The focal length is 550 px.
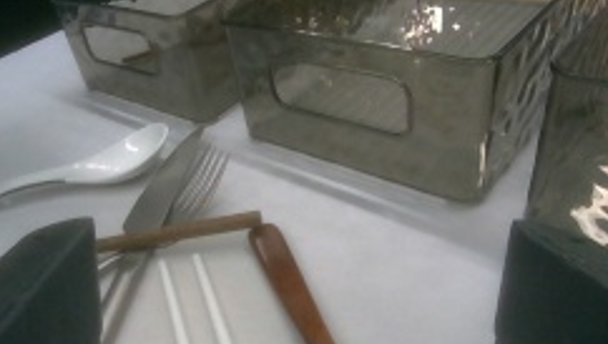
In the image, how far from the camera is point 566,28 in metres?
0.29

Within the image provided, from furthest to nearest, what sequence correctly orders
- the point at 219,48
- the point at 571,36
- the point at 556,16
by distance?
the point at 219,48
the point at 571,36
the point at 556,16

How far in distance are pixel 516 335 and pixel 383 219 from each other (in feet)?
0.58

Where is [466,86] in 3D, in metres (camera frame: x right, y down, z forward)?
(0.065, -0.035, 0.234)

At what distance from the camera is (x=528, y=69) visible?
262mm

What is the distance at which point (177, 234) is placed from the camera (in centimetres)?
26.5

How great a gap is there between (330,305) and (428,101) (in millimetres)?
98

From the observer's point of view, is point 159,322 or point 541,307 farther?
point 159,322

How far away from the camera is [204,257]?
262mm

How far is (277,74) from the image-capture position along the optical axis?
0.30 m

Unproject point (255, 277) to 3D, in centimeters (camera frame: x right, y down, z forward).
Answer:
(-2.3, 4.9, 24.8)

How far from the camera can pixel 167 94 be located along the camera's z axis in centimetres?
37.1

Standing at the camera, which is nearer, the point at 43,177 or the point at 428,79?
the point at 428,79

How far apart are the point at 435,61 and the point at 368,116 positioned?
2.05 inches

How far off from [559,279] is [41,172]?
31.2 cm

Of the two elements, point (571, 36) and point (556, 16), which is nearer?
point (556, 16)

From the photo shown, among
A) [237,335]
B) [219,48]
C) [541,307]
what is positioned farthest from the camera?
[219,48]

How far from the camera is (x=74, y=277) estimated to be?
0.08 meters

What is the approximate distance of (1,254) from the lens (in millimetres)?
281

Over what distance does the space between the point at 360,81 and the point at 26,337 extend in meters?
0.23

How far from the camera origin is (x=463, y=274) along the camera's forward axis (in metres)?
0.24

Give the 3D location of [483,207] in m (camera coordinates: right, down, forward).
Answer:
(0.085, 0.017, 0.271)

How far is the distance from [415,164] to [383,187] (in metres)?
0.03
